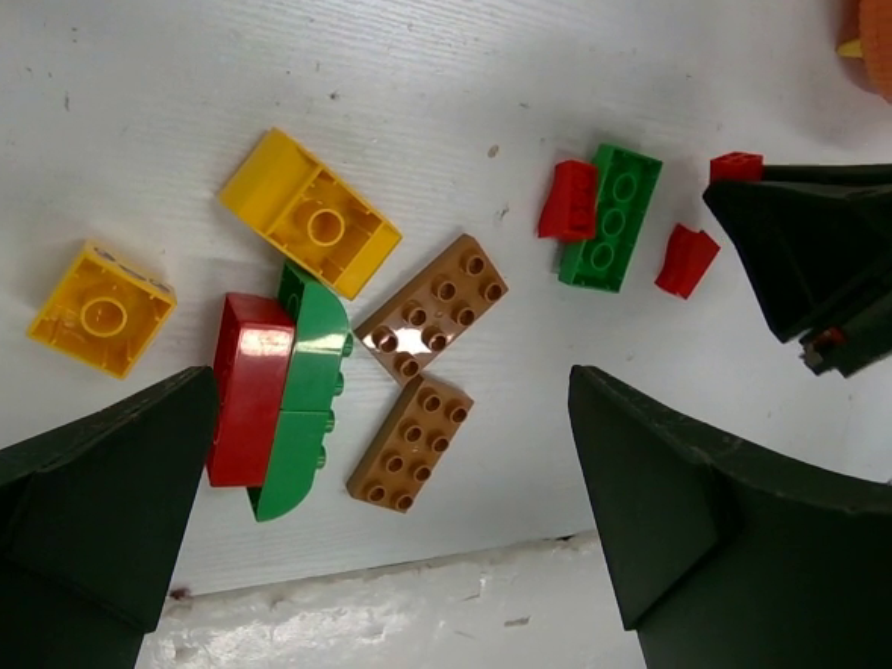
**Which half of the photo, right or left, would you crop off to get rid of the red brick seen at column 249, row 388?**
left

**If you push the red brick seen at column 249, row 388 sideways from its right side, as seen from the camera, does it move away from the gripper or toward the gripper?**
away from the gripper

